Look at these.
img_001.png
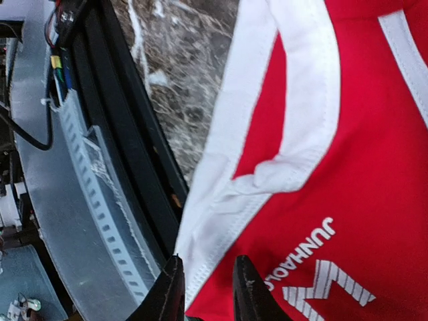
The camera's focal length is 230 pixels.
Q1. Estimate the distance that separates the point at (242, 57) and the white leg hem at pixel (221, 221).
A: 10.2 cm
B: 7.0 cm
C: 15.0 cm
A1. B

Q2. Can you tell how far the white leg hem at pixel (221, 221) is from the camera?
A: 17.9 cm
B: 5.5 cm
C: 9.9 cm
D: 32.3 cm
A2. C

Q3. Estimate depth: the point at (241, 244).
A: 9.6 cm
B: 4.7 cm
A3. A

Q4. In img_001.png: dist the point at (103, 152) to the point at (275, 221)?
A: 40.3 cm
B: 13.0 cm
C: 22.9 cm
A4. B

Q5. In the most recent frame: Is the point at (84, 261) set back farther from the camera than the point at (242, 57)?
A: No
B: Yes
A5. B

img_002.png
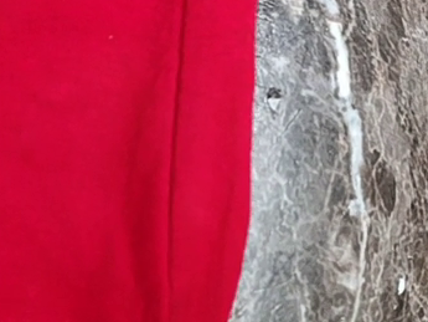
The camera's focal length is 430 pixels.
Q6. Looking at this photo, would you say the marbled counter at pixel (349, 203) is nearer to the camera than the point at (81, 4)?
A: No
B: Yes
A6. A

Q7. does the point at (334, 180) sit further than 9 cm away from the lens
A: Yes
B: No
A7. A

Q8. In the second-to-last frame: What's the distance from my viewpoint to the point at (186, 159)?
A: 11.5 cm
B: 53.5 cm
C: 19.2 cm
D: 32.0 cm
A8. A

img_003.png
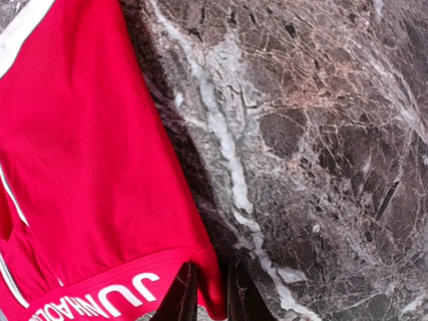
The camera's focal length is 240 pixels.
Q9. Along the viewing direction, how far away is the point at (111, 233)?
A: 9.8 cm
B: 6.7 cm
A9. A

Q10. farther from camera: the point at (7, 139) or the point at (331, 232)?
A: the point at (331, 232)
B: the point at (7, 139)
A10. B

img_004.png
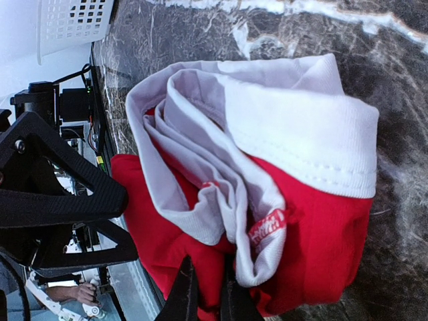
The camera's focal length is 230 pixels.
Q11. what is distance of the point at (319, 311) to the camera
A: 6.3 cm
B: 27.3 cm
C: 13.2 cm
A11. A

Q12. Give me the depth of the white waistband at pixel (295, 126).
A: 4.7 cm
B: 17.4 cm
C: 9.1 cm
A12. A

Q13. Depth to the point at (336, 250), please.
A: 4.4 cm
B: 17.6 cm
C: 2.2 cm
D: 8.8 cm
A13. A

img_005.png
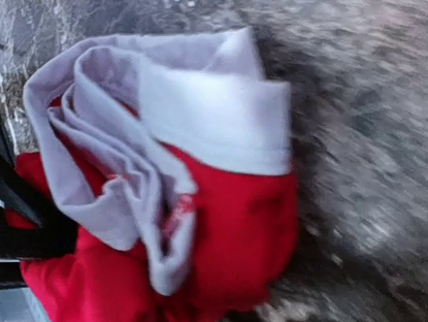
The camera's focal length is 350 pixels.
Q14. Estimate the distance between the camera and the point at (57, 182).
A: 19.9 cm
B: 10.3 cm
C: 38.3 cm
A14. B

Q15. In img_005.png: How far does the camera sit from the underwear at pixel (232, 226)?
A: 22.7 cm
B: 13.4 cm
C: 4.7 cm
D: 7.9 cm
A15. D

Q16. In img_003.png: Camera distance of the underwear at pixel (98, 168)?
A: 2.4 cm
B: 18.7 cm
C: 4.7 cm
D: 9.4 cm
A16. D

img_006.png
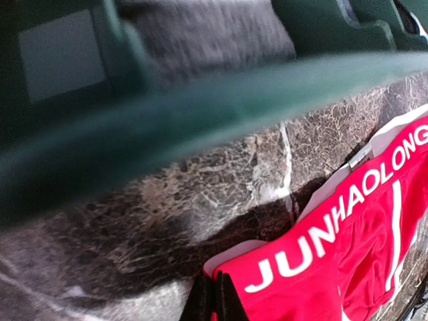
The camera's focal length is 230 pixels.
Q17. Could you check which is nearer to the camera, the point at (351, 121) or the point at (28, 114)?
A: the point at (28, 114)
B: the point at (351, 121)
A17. A

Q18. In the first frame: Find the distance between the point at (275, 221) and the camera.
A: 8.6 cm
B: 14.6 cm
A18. A

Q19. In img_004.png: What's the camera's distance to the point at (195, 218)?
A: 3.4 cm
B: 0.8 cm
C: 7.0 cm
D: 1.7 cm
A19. C

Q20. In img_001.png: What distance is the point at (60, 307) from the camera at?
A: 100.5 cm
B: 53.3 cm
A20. B

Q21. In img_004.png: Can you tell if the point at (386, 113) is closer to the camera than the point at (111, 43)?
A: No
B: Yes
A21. B

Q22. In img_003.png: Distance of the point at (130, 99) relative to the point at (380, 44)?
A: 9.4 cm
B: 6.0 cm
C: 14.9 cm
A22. A

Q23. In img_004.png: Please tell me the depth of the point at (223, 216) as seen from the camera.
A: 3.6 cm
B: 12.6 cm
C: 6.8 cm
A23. C

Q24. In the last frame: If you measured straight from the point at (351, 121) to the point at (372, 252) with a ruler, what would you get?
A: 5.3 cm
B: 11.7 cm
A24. B

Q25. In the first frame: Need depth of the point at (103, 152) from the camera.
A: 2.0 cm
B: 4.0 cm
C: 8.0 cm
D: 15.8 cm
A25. D

